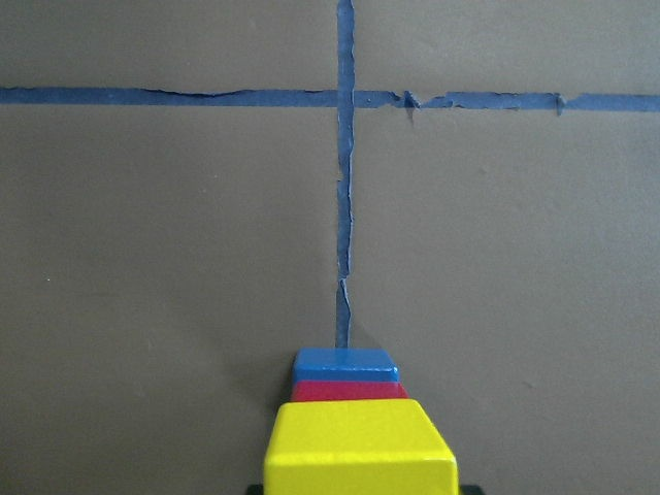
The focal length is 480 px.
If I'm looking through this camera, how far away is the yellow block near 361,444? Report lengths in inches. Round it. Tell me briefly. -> Estimated at 6 inches.
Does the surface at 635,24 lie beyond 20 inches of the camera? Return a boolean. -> false
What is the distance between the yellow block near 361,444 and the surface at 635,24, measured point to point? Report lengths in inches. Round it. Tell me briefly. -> Somewhere around 12 inches.
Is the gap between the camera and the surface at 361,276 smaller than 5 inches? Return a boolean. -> false
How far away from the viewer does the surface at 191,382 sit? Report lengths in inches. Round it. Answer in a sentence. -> That's 11 inches.
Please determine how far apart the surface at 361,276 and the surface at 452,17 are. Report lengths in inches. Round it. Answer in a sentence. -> It comes to 6 inches.
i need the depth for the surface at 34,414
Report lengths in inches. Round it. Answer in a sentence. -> I'd say 11 inches.
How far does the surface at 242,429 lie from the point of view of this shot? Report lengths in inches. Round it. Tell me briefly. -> Somewhere near 11 inches.
